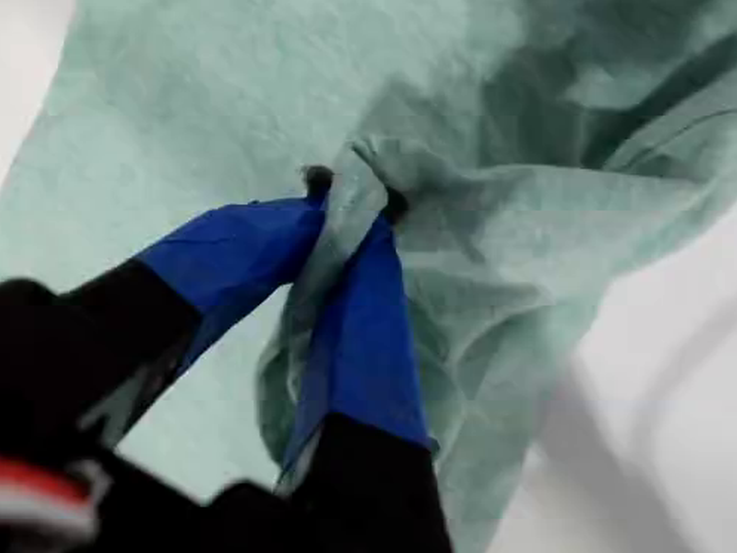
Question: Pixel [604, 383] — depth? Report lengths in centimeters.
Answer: 18.3 cm

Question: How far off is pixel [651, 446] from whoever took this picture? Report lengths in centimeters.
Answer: 18.2 cm

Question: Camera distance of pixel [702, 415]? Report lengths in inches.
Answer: 6.9 in

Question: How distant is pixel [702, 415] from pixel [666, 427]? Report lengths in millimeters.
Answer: 9 mm

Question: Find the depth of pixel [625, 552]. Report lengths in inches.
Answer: 7.6 in

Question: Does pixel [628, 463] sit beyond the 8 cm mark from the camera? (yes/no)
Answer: Yes

